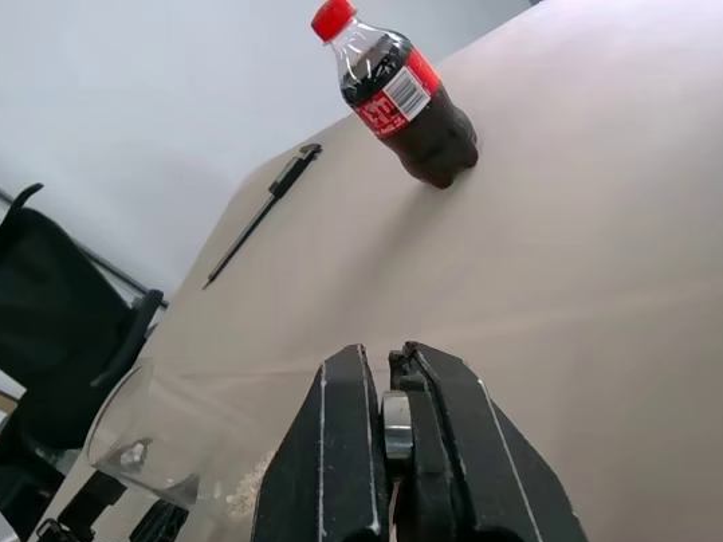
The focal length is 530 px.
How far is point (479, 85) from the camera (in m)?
0.46
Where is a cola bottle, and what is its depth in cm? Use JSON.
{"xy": [391, 86], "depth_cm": 34.5}
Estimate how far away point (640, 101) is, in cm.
30.3
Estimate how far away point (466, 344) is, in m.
0.29
